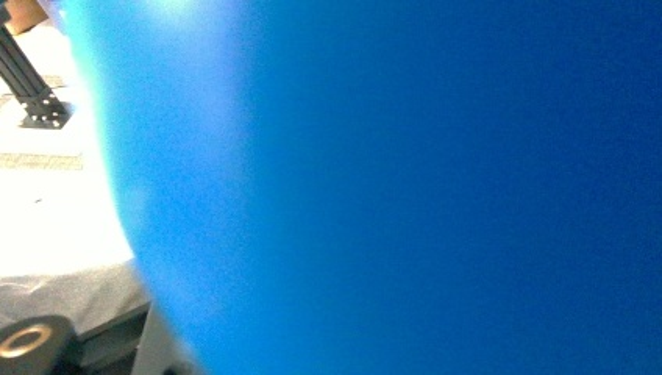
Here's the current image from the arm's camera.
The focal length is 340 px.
The direct distance between the surface at [41, 299] and the surface at [42, 227] works out to 38.1 in.
The Euclidean distance from the surface at [92, 247] to the surface at [19, 197] measures 16.2 in.
The front-to-back separation from the surface at [41, 299] back to the surface at [32, 102] is 40.3 in.
Measured in 3D, the distance from the surface at [32, 102] to the surface at [52, 278] is 56.2 in.
Of the surface at [92, 247] and the surface at [52, 296], the one in front from the camera's view is the surface at [52, 296].
Measured from the camera, the closer of the surface at [52, 278] and the surface at [42, 227] is the surface at [52, 278].
